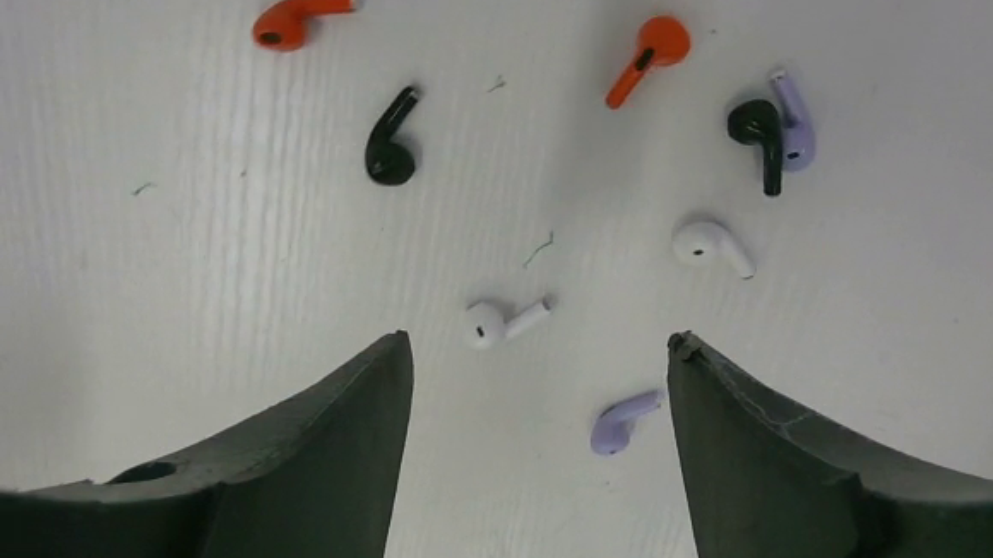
Q: Suppose a coordinate system puts the white earbud located at (x=702, y=242) at a higher x than the black earbud located at (x=389, y=161). Toward which image side, left or right, does x increase?
1: right
2: left
A: 1
Q: Using only one horizontal arrow key, which one, right or left, walks a crosshair from the white earbud located at (x=702, y=242) onto the black earbud located at (x=389, y=161)?
1: right
2: left
A: 2
